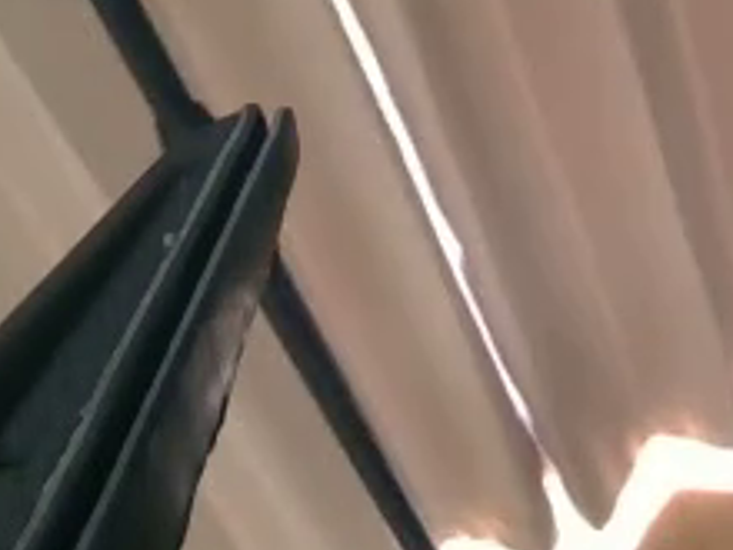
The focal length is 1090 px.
[request] Which of the point at column 644, row 175 or the point at column 414, row 78 is the shorter distance from the camera?
Options: the point at column 414, row 78 | the point at column 644, row 175
[reply] the point at column 414, row 78
[request] Quick one: the point at column 491, row 18 nearer the lens than the point at column 641, row 481?
Options: No | Yes
[reply] Yes
[request] Please tell me the depth of the point at column 658, row 305 as seen from the camera.
Options: 0.687 meters | 1.071 meters
[reply] 1.071 meters
[request] Range to the point at column 288, row 95?
Options: 1.545 meters | 0.871 meters | 2.740 meters
[reply] 0.871 meters
[request] Camera-to-point at column 598, row 148 range?
Options: 1.642 meters | 0.533 meters | 0.936 meters | 0.304 meters
[reply] 0.936 meters
[request] how far away is the point at column 644, row 175 from the point at column 598, row 148
Options: 0.018 meters | 0.040 meters | 0.027 meters | 0.062 meters
[reply] 0.062 meters
